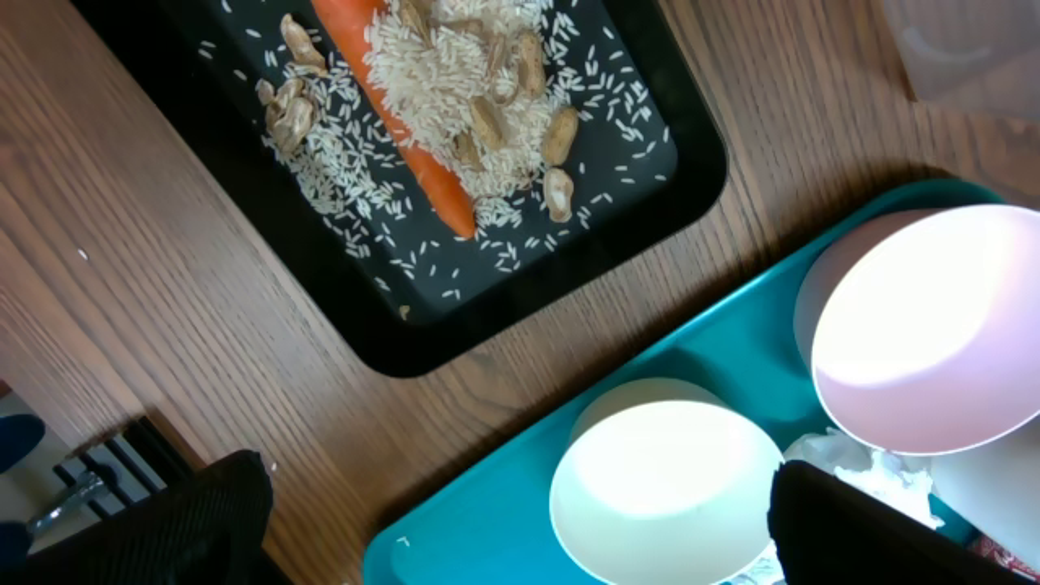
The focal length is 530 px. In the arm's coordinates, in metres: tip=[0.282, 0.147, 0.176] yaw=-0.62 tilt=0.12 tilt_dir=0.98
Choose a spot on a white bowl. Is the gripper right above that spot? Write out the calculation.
White bowl: at (667, 498)
Going straight down, the gripper lands at: (521, 241)
Error right in the image ≈ 0.087 m
Error up in the image ≈ -0.151 m
Image right, in the arm's axes = (cos(yaw), sin(yaw)) = (cos(-0.62), sin(-0.62)) = (0.814, -0.581)
Image up, in the arm's axes = (-sin(yaw), cos(yaw)) = (0.581, 0.814)
Move = error right × image right + error up × image up = 0.087 × (0.814, -0.581) + (-0.151) × (0.581, 0.814) = (-0.017, -0.173) m
Target = tip + move = (0.282, 0.147) + (-0.017, -0.173) = (0.265, -0.026) m
Distance to move = √((-0.017)² + (-0.173)²) = 0.174 m
Lined up (within 0.02 m)? 0.174 ≥ 0.02, so no
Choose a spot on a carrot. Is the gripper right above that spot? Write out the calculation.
Carrot: at (407, 147)
Going straight down, the gripper lands at: (521, 241)
Error right in the image ≈ -0.051 m
Error up in the image ≈ 0.047 m
Image right, in the arm's axes = (cos(yaw), sin(yaw)) = (cos(-0.62), sin(-0.62)) = (0.814, -0.581)
Image up, in the arm's axes = (-sin(yaw), cos(yaw)) = (0.581, 0.814)
Move = error right × image right + error up × image up = -0.051 × (0.814, -0.581) + 0.047 × (0.581, 0.814) = (-0.014, 0.068) m
Target = tip + move = (0.282, 0.147) + (-0.014, 0.068) = (0.268, 0.215) m
Distance to move = √((-0.014)² + 0.068²) = 0.069 m
Lined up (within 0.02 m)? 0.069 ≥ 0.02, so no
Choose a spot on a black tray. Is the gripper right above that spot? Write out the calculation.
Black tray: at (652, 194)
Going straight down, the gripper lands at: (521, 241)
Error right in the image ≈ 0.063 m
Error up in the image ≈ 0.025 m
Image right, in the arm's axes = (cos(yaw), sin(yaw)) = (cos(-0.62), sin(-0.62)) = (0.814, -0.581)
Image up, in the arm's axes = (-sin(yaw), cos(yaw)) = (0.581, 0.814)
Move = error right × image right + error up × image up = 0.063 × (0.814, -0.581) + 0.025 × (0.581, 0.814) = (0.066, -0.016) m
Target = tip + move = (0.282, 0.147) + (0.066, -0.016) = (0.348, 0.131) m
Distance to move = √(0.066² + (-0.016)²) = 0.068 m
Lined up (within 0.02 m)? 0.068 ≥ 0.02, so no
